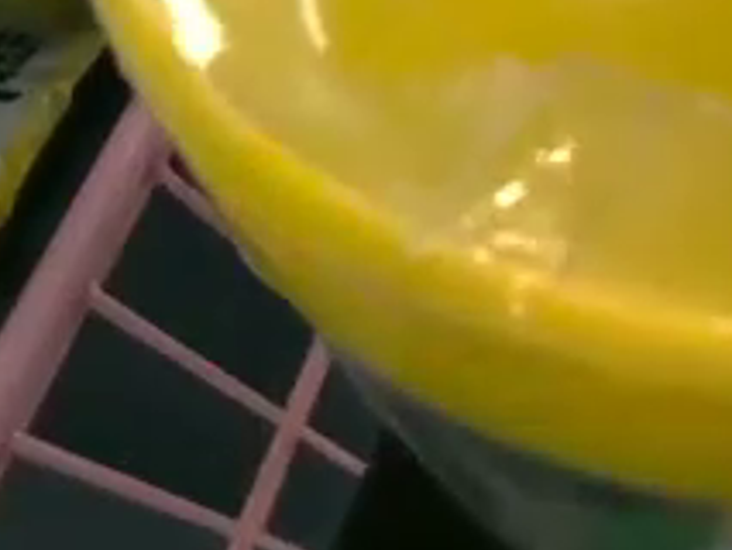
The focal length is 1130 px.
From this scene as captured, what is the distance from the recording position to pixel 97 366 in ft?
1.44

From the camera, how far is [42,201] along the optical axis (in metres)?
0.47

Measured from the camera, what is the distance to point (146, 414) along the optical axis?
420 millimetres

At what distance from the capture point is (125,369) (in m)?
0.43

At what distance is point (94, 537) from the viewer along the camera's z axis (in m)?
0.41

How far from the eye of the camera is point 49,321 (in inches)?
5.85
